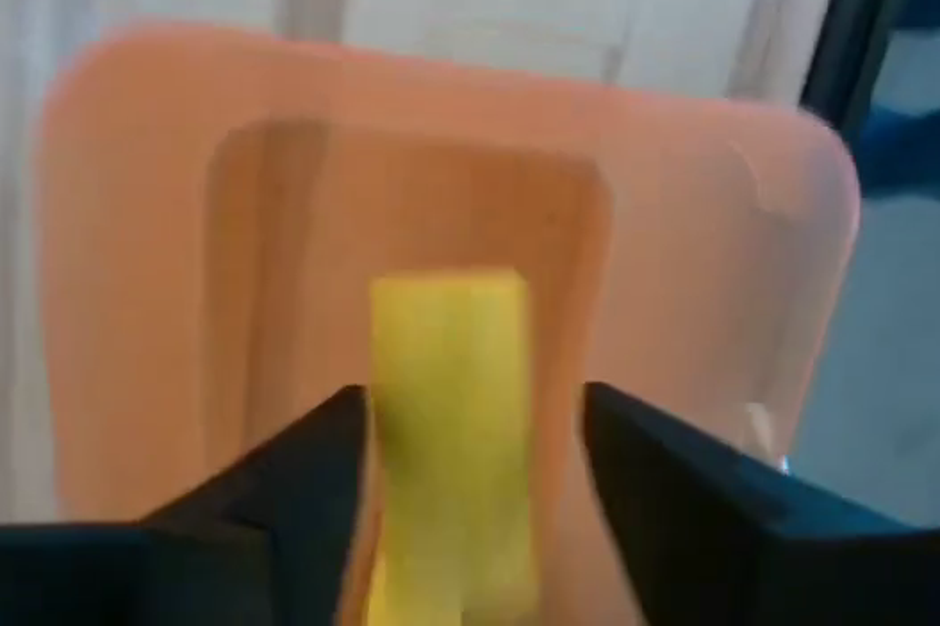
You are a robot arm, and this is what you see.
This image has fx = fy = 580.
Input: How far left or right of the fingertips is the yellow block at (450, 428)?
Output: 0.5 centimeters left
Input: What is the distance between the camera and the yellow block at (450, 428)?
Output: 9.6 centimeters
